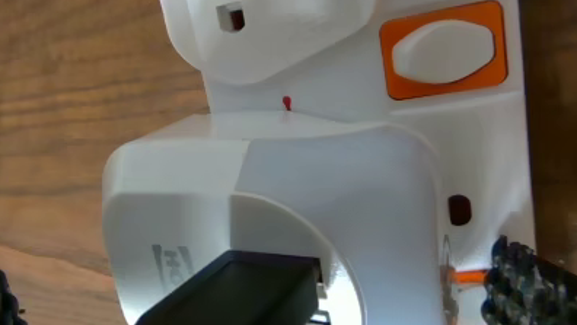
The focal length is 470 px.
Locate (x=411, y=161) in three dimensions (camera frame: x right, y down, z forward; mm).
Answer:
(18, 0, 75)

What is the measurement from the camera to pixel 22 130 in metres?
0.181

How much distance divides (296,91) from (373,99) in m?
0.016

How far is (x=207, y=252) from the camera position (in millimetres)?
80

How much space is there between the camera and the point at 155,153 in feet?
0.287

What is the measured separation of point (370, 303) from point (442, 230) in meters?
0.017

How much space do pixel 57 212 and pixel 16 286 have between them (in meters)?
0.065

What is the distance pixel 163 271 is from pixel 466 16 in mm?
72

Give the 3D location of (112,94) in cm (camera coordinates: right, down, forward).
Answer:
(-6.0, -2.3, 15.5)

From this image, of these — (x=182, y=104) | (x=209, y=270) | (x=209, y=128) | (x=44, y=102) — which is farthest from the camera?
(x=44, y=102)

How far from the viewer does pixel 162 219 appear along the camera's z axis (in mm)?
84

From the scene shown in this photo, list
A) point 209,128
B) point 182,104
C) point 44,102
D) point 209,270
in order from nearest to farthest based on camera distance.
1. point 209,270
2. point 209,128
3. point 182,104
4. point 44,102

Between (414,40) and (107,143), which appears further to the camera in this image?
(107,143)

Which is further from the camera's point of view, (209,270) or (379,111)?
(379,111)

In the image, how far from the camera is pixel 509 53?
0.090 m

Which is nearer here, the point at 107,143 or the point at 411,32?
the point at 411,32

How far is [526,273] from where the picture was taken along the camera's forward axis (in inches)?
3.42

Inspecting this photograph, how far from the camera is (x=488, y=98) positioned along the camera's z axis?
9.2cm

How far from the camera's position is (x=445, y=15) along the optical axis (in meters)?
0.087

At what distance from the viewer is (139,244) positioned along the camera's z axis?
89 mm

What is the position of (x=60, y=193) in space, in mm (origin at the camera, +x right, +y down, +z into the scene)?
(-93, 13, 185)

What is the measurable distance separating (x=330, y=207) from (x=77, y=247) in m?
0.155

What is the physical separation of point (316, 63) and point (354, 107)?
1.2 centimetres
